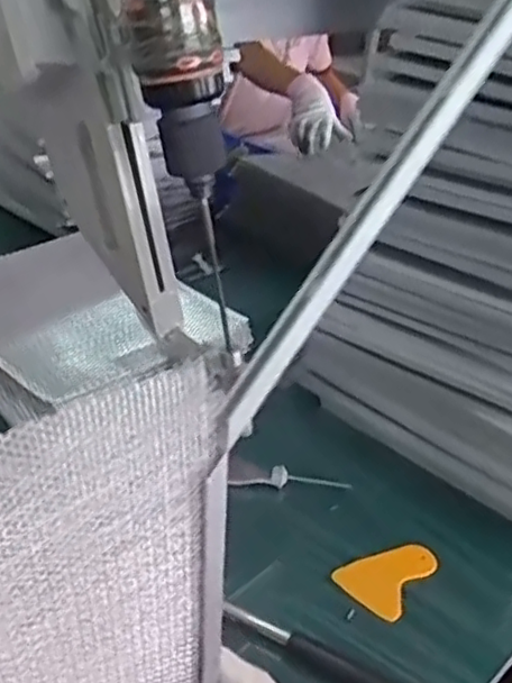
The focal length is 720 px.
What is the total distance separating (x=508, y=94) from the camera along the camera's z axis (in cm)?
58.7

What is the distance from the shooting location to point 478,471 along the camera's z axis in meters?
0.746

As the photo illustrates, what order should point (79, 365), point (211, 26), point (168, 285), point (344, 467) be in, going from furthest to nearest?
point (344, 467)
point (79, 365)
point (168, 285)
point (211, 26)

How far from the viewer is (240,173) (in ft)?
3.991

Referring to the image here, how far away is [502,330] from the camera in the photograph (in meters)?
0.680

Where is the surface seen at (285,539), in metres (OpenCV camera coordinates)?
(0.042, 0.280, 1.000)

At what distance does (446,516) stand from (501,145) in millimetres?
413

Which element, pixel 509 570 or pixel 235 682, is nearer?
pixel 235 682

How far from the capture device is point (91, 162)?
359mm

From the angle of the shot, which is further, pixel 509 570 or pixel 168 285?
pixel 509 570

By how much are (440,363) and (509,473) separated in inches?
5.13

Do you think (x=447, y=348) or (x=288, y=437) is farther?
(x=288, y=437)

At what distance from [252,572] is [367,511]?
0.235m

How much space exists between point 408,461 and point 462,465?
0.076 m

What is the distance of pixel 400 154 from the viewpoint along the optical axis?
0.318 m

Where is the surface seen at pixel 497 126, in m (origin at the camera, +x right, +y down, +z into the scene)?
(0.201, -0.178, 0.611)

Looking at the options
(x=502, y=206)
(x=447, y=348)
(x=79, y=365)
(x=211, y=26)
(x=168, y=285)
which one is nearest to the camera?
(x=211, y=26)

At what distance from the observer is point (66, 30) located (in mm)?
323

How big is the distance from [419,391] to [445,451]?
0.245ft

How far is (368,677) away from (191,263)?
0.923 metres

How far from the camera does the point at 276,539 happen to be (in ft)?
3.307

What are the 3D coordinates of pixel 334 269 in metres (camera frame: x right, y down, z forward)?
(0.034, -0.031, 0.314)

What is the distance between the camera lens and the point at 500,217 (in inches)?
25.51
